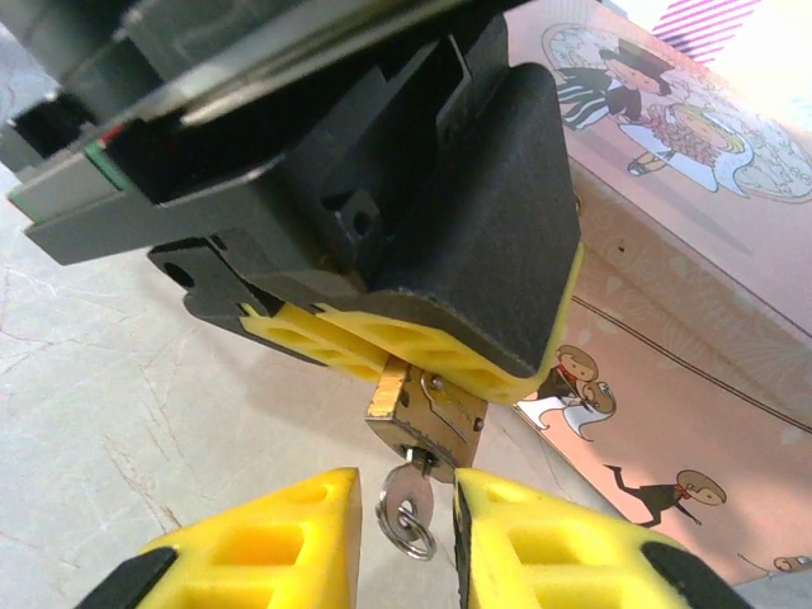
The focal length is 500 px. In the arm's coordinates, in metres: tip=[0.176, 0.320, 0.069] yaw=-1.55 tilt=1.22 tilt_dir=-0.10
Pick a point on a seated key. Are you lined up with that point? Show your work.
Seated key: at (406, 486)
Where the gripper would land if it went straight down: (400, 502)
Gap right in the image: about 0.001 m
Gap up in the image: about 0.004 m
Image right, in the arm's axes = (cos(yaw), sin(yaw)) = (cos(-1.55), sin(-1.55)) = (0.021, -1.000)
Image up, in the arm's axes = (-sin(yaw), cos(yaw)) = (1.000, 0.021)
Move = gap right * image right + gap up * image up = 0.001 * (0.021, -1.000) + 0.004 * (1.000, 0.021) = (0.004, -0.001) m
New position = tip + move = (0.176, 0.320) + (0.004, -0.001) = (0.180, 0.319) m
Length of the move = sqrt(0.004^2 + (-0.001)^2) = 0.004 m
Lined up (within 0.02 m)? 0.004 < 0.02, so yes
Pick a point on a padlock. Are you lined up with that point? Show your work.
Padlock: at (414, 412)
Where the gripper would land if it went straight down: (400, 502)
Gap right in the image: about -0.001 m
Gap up in the image: about 0.014 m
Image right, in the arm's axes = (cos(yaw), sin(yaw)) = (cos(-1.55), sin(-1.55)) = (0.021, -1.000)
Image up, in the arm's axes = (-sin(yaw), cos(yaw)) = (1.000, 0.021)
Move = gap right * image right + gap up * image up = -0.001 * (0.021, -1.000) + 0.014 * (1.000, 0.021) = (0.014, 0.001) m
New position = tip + move = (0.176, 0.320) + (0.014, 0.001) = (0.190, 0.321) m
Length of the move = sqrt(0.014^2 + 0.001^2) = 0.014 m
Lined up (within 0.02 m)? 0.014 < 0.02, so yes
